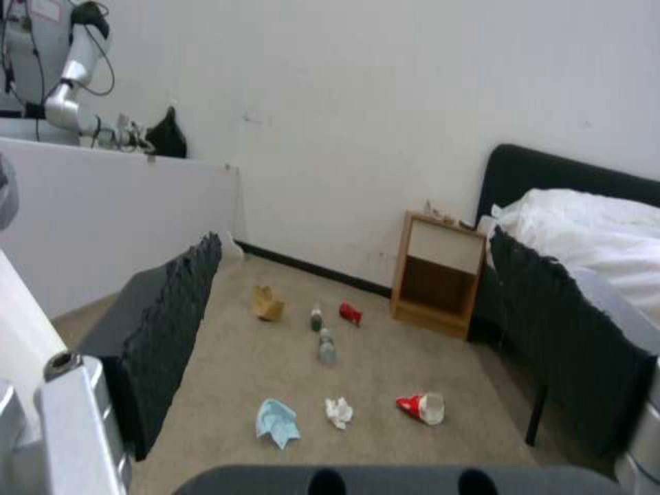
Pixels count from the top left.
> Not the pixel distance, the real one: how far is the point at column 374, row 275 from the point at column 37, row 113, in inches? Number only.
68.3
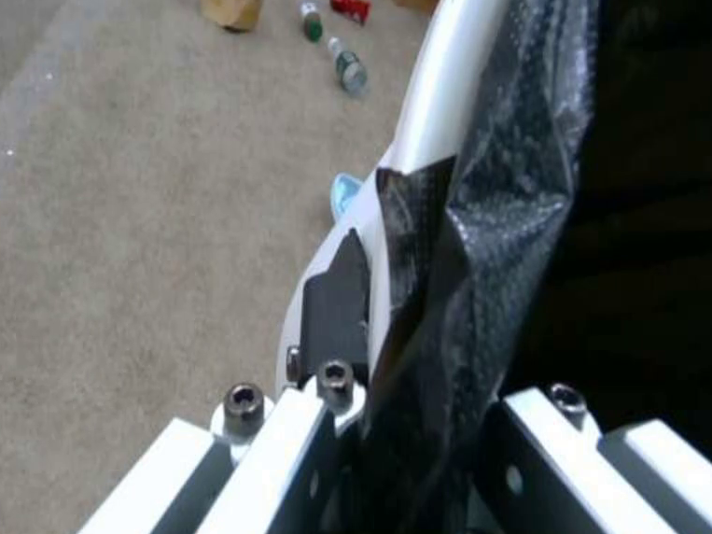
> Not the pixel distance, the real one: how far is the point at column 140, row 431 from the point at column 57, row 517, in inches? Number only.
3.7
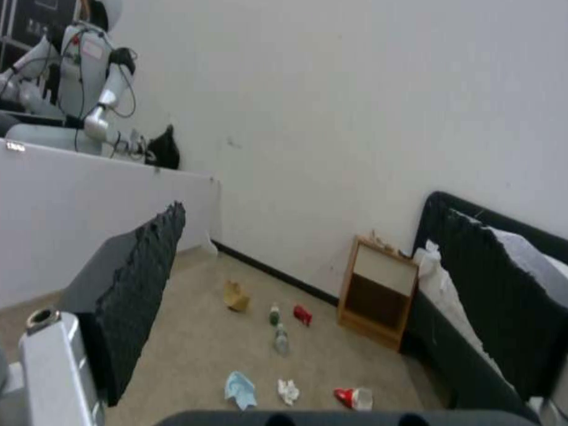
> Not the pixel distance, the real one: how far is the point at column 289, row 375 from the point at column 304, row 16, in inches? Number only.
73.8
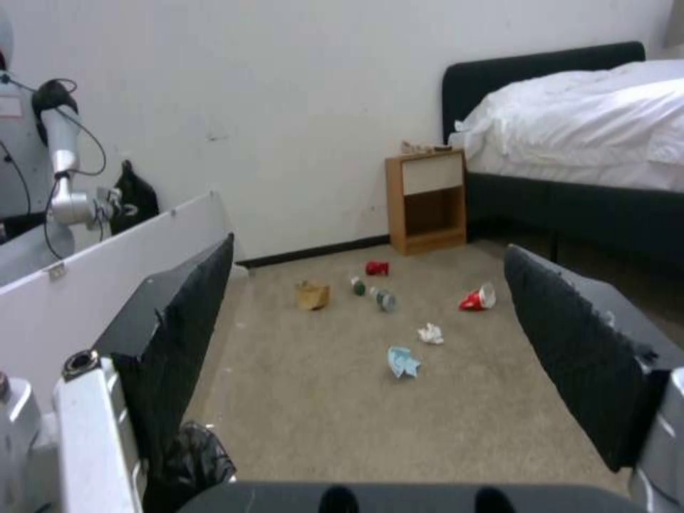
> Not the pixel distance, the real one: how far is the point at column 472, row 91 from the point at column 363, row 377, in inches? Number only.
69.2
